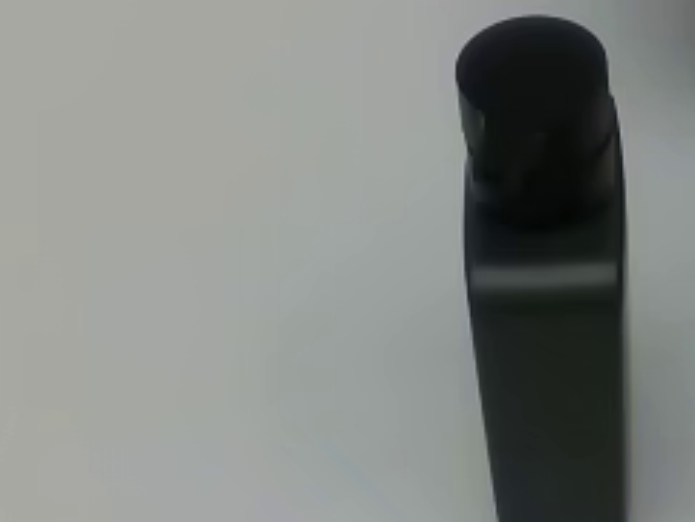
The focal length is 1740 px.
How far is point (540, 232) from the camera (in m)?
0.356
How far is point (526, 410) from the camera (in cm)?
38.5
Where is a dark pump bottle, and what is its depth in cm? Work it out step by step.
Location: (543, 188)
Edge pixels: (469, 284), (624, 278)
Size in pixels = √((624 − 469)² + (284 − 278)²) = 155 px
Physical size ≈ 3.2 cm
Depth = focal length × physical size / size in pixels = 1740 × 3.2 / 155 = 35.9 cm
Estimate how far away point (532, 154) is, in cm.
34.4
